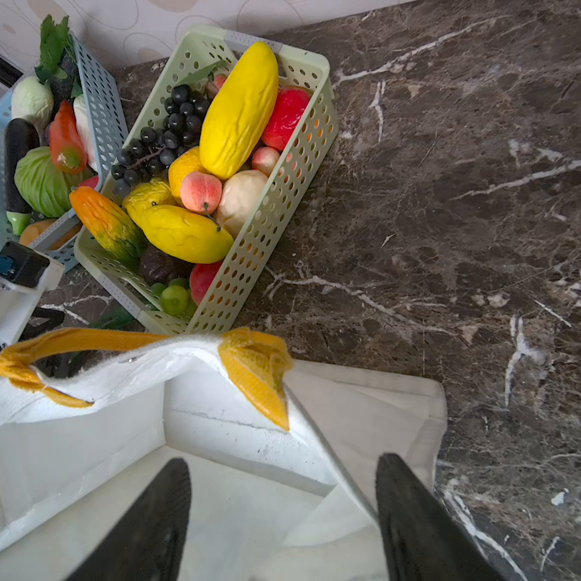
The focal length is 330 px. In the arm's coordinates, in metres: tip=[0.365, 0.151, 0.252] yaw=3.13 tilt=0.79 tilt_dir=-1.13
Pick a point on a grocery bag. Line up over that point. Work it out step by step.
Grocery bag: at (292, 451)
Going straight down, the gripper lands at: (312, 451)
Error right in the picture ~ -0.089 m
Error up in the picture ~ -0.047 m
Picture right, in the arm's axes = (cos(yaw), sin(yaw)) = (cos(3.13), sin(3.13)) = (-1.000, 0.012)
Picture up, in the arm's axes = (-sin(yaw), cos(yaw)) = (-0.012, -1.000)
Move = error right * picture right + error up * picture up = -0.089 * (-1.000, 0.012) + (-0.047) * (-0.012, -1.000) = (0.090, 0.046) m
New position = tip + move = (0.365, 0.151) + (0.090, 0.046) = (0.455, 0.197) m
Distance to move = sqrt(0.090**2 + 0.046**2) = 0.101 m
Lined up before the move (within 0.02 m)? 0.101 >= 0.02, so no
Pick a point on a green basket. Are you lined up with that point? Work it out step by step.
Green basket: at (208, 43)
Going straight down, the gripper lands at: (312, 451)
Error right in the picture ~ -0.159 m
Error up in the picture ~ 0.374 m
Picture right, in the arm's axes = (cos(yaw), sin(yaw)) = (cos(3.13), sin(3.13)) = (-1.000, 0.012)
Picture up, in the arm's axes = (-sin(yaw), cos(yaw)) = (-0.012, -1.000)
Move = error right * picture right + error up * picture up = -0.159 * (-1.000, 0.012) + 0.374 * (-0.012, -1.000) = (0.155, -0.376) m
New position = tip + move = (0.365, 0.151) + (0.155, -0.376) = (0.520, -0.225) m
Distance to move = sqrt(0.155**2 + (-0.376)**2) = 0.407 m
Lined up (within 0.02 m)? 0.407 >= 0.02, so no
